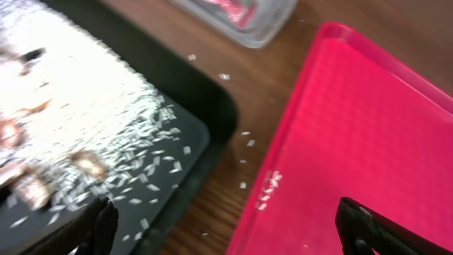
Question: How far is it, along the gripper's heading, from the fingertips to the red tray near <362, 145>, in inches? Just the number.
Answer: 5.6

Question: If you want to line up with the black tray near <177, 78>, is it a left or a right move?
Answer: left

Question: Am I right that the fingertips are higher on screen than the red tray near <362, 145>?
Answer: no

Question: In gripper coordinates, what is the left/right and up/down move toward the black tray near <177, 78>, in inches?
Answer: 1.7 to the left, 0.9 up

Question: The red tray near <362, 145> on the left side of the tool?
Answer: no

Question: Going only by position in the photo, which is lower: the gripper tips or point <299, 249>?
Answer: point <299, 249>

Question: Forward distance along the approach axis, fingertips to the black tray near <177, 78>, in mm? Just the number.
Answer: 127

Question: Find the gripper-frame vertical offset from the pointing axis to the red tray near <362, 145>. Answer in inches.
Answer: 2.1 down

